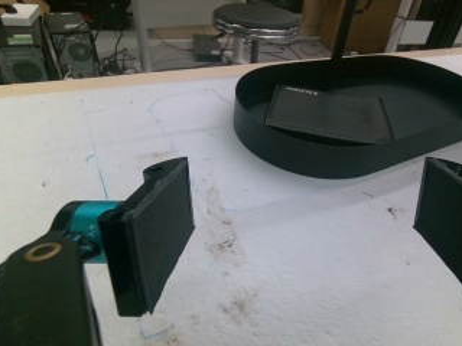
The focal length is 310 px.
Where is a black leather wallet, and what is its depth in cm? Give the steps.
Pixel: (334, 116)
Endpoints: (270, 107), (389, 123)
Size in the image = √((389 − 270)² + (123 − 107)²) = 120 px
Physical size ≈ 11.2 cm
Distance = focal length × physical size / size in the image = 310 × 11.2 / 120 = 28.9 cm
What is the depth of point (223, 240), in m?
0.186
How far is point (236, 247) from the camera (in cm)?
18.3
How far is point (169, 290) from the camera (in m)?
0.158
